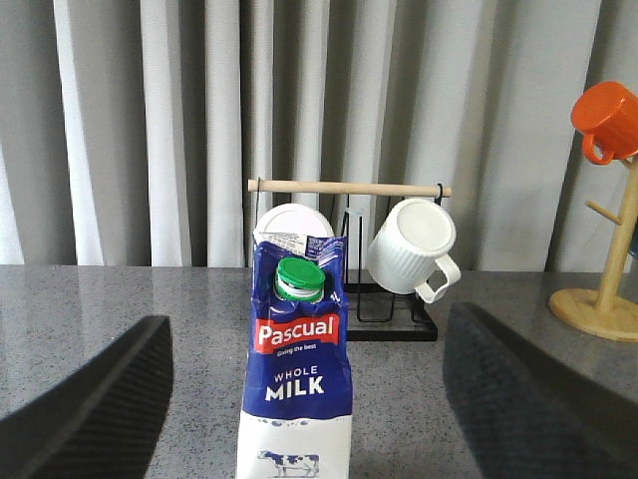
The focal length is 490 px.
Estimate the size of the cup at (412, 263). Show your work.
True span ≈ 11.5 cm
Endpoints: (395, 292), (445, 212)
Span in the image = √((445 - 395)² + (292 - 212)²) = 94 px
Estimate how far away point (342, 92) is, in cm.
71.3
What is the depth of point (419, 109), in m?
0.734
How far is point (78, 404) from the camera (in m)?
0.078
